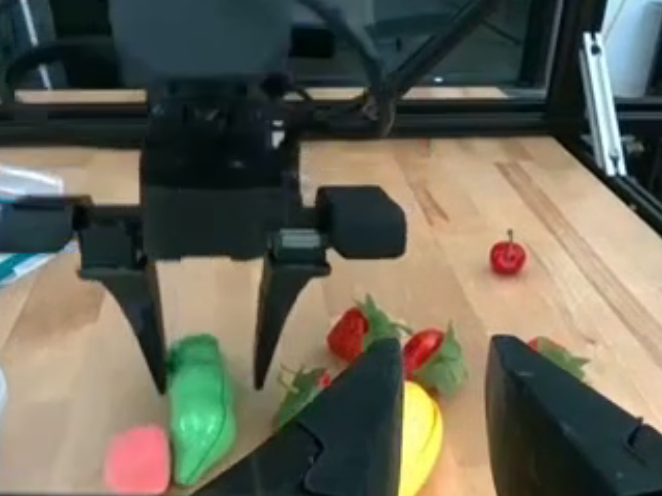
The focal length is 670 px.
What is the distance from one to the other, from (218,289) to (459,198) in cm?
23.7

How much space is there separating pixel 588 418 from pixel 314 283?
1.279 feet

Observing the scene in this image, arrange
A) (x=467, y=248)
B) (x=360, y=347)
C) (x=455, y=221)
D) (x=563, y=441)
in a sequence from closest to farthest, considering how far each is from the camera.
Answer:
(x=563, y=441) → (x=360, y=347) → (x=467, y=248) → (x=455, y=221)

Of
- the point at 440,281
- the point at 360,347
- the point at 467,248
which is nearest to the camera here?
the point at 360,347

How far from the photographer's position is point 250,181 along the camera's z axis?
261mm

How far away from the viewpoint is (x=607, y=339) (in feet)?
1.334

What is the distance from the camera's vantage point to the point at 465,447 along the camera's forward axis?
1.083 ft

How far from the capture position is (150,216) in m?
0.264

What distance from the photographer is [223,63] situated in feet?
0.770

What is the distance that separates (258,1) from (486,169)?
0.444 meters

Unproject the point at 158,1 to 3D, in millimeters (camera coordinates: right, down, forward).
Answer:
(-56, -81, 226)

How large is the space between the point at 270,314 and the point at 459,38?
1.447 feet

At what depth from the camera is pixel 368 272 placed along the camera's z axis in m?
0.472

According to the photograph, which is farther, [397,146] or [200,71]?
[397,146]

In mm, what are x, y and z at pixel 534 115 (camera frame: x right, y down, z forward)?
(224, -146, 722)

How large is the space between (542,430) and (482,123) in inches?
26.23

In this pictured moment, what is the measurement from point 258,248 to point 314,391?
8.9 cm

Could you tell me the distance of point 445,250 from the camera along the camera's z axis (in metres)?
0.500

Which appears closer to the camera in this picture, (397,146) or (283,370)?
(283,370)

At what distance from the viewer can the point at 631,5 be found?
310.5cm

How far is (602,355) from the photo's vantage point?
0.392m

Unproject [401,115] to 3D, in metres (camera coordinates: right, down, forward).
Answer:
(0.076, -0.140, 0.708)

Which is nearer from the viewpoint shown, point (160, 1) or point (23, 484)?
point (160, 1)
